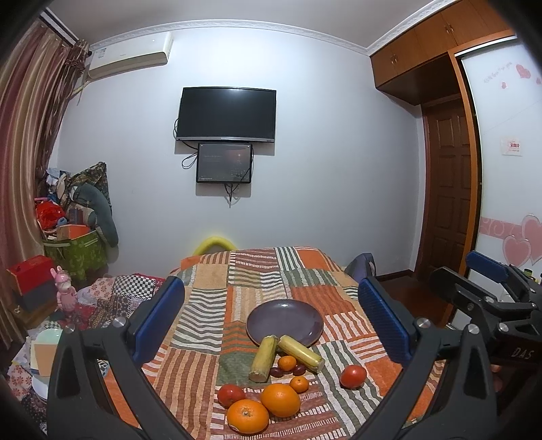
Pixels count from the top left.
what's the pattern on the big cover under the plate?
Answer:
patchwork of striped blocks
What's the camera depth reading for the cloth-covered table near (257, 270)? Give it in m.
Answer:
roughly 0.8 m
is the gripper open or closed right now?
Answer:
The gripper is open.
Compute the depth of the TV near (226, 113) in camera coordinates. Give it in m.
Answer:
roughly 1.4 m
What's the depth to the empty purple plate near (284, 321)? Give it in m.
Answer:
roughly 0.5 m
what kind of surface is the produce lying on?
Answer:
a flat, fabric-covered surface
